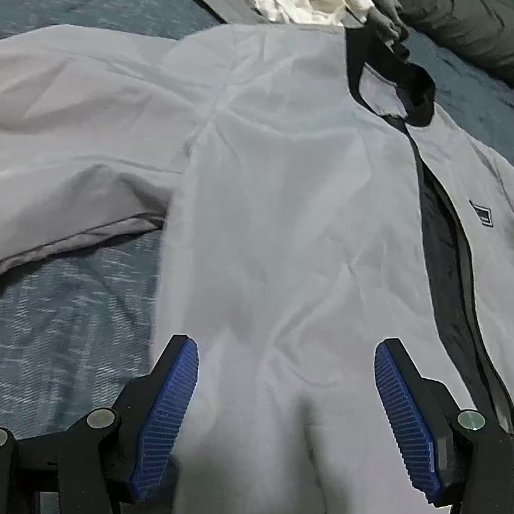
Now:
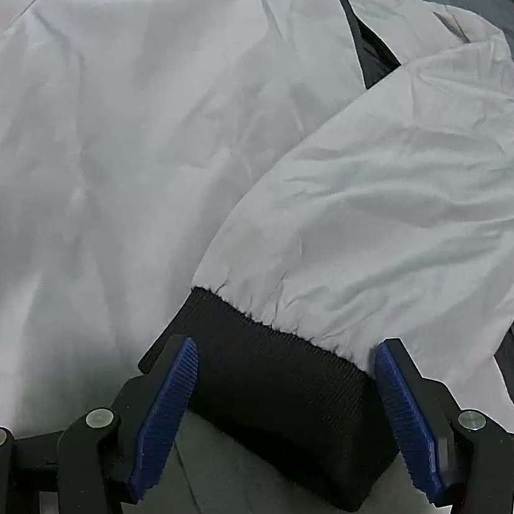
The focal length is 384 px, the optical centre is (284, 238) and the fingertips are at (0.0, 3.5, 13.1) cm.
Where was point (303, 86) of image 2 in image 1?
[388, 228]
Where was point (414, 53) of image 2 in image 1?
[459, 195]
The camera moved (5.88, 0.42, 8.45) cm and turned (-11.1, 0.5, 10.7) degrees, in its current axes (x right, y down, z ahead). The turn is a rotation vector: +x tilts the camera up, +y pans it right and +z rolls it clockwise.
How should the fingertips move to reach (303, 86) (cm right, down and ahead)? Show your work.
In image 1: (388, 228)
Lens distortion: small
Without the rotation = (388, 228) rotated by (11.1, -0.5, -10.7) degrees = (377, 133)
Parallax in x = 377 - 303 = 74 px
Pixels from centre = 377 - 284 = 93 px
Depth = (focal length × move right - pixels from centre × move ahead) / parallax = (384 × 5.88 - 93 × 8.45) / 74 = (2257.92 - 785.85) / 74 = 1472.07 / 74 = 19.9 cm
Right of the camera ≈ 1.0 cm
Down from the camera ≈ -8.4 cm
Offset = (right, down, depth) - fingertips = (1.0, -8.4, 19.9) - (0.0, 3.5, 13.1) = (1.0, -11.9, 6.8) cm
Would closing now pinch that exact spot? no
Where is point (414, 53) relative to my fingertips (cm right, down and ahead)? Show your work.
In image 1: (459, 195)
Lens distortion: too large to triangulate
Depth ≈ 28.4 cm
Right of the camera ≈ 10.9 cm
Down from the camera ≈ -15.6 cm
Offset = (right, down, depth) - fingertips = (10.9, -15.6, 28.4) - (0.0, 3.5, 13.1) = (10.9, -19.1, 15.3) cm
Would closing now pinch that exact spot? no
